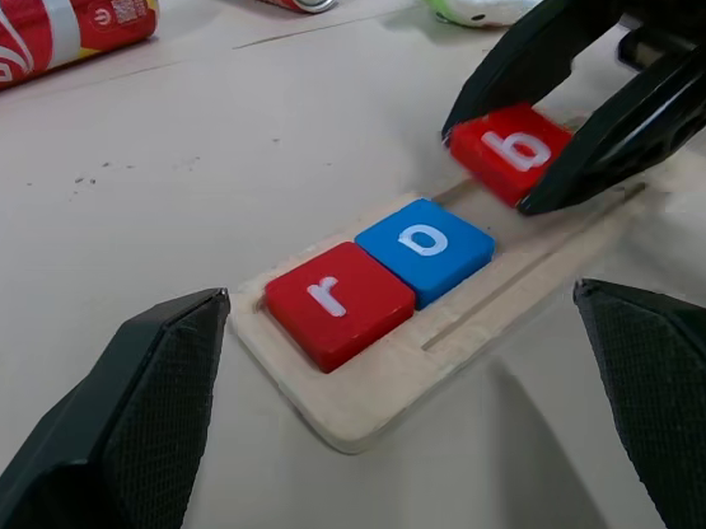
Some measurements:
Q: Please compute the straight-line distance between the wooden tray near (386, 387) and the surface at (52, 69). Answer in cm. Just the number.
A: 29.5
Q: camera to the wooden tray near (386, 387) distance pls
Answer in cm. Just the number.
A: 12.3
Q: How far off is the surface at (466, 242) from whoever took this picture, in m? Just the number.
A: 0.150
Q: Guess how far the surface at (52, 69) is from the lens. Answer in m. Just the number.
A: 0.298
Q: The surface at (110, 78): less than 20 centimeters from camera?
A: No.
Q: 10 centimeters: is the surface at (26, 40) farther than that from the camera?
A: Yes.
